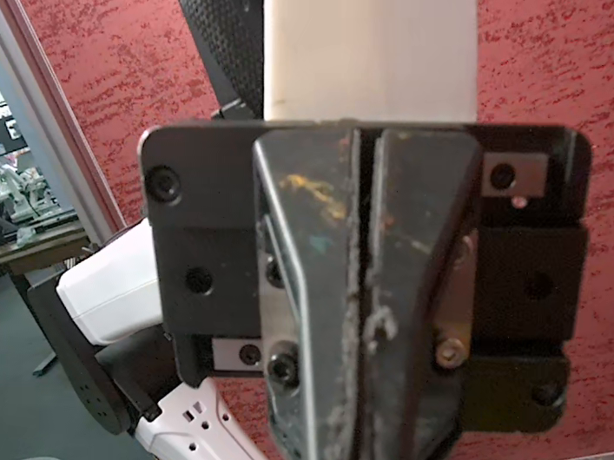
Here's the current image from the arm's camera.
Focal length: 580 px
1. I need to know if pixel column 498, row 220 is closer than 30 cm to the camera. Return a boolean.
True
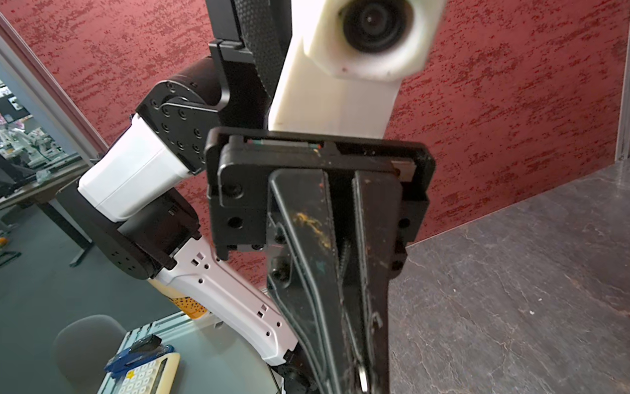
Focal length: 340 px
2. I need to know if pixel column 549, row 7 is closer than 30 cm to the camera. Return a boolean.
False
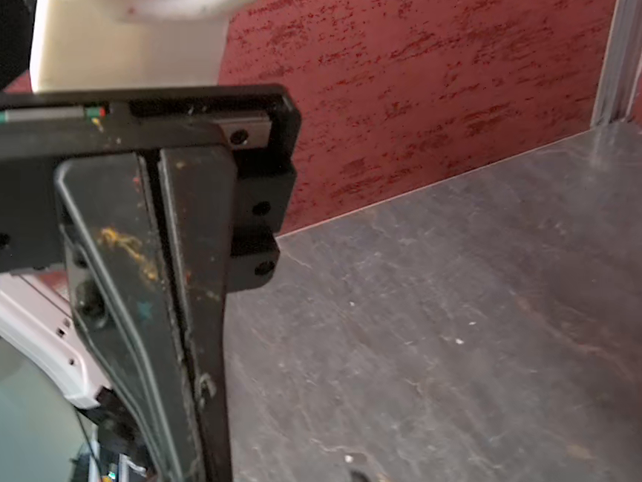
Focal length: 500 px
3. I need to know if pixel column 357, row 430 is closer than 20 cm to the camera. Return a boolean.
False
